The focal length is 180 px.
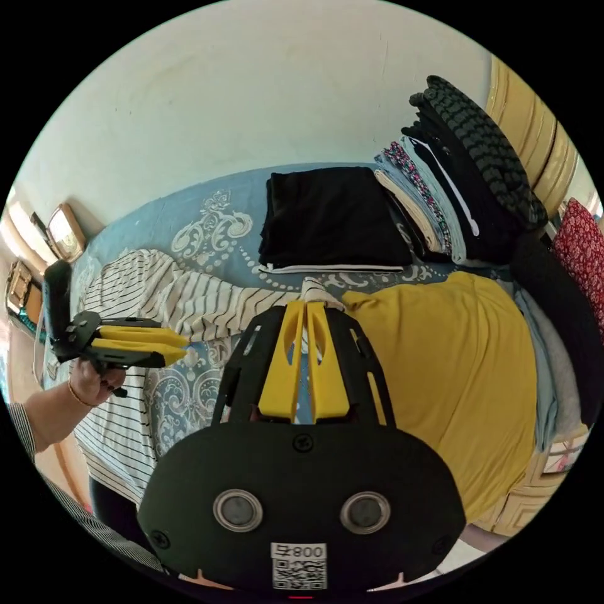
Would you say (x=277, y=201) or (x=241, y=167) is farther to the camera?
(x=241, y=167)

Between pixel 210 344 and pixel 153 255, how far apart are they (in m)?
0.364

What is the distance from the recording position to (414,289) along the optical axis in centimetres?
22.2

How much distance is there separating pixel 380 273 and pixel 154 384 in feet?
1.783

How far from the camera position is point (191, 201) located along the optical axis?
50.7 centimetres

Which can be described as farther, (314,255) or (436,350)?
(314,255)

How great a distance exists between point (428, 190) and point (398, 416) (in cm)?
49.4

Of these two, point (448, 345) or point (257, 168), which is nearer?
point (448, 345)

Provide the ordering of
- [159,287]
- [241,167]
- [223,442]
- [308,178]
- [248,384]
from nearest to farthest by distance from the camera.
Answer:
[223,442] → [248,384] → [159,287] → [308,178] → [241,167]

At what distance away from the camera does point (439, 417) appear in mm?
132

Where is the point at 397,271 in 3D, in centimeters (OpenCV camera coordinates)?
(20.2, -8.0, 34.8)

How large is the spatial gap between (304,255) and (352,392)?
0.308 m

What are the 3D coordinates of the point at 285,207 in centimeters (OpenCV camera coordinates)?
(-4.3, -23.2, 36.7)

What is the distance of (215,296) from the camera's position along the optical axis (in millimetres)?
329

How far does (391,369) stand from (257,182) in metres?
0.671

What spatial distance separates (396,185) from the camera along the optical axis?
15.79 inches

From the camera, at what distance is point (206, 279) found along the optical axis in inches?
13.62

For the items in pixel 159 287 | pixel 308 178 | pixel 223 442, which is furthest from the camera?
pixel 308 178

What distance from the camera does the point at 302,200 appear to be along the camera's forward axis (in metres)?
0.388

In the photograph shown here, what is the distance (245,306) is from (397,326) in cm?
24.1

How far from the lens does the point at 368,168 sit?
452 millimetres

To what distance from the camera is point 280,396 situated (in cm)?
6.3

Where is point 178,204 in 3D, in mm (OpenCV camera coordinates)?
(-481, -399, 507)
